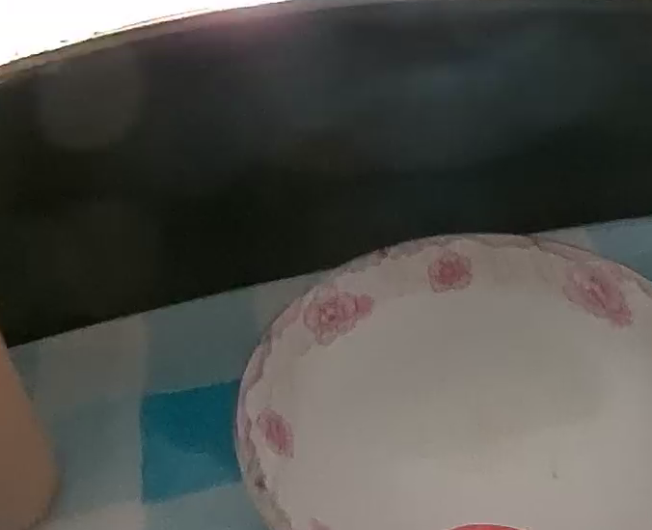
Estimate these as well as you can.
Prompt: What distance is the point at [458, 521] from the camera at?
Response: ~22.2cm

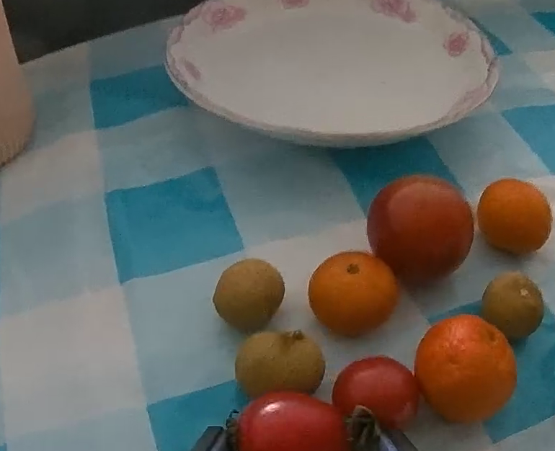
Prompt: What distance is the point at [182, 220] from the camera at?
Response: ~23.0cm

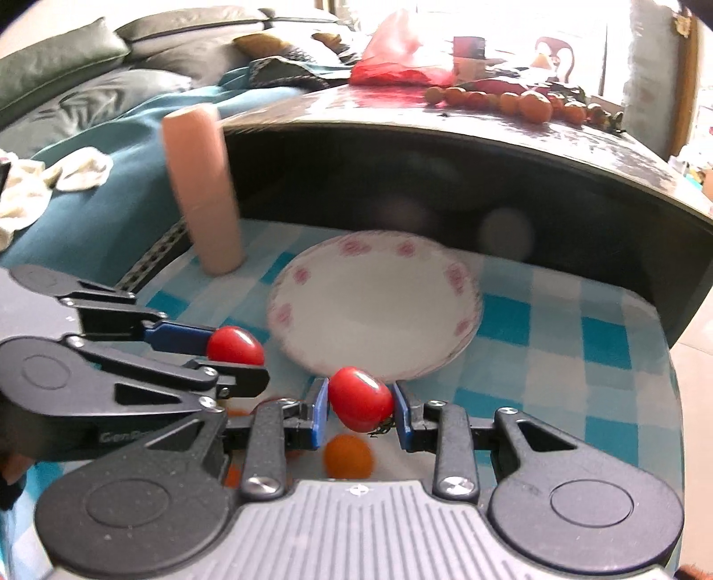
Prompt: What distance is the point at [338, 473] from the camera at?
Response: ~17.8cm

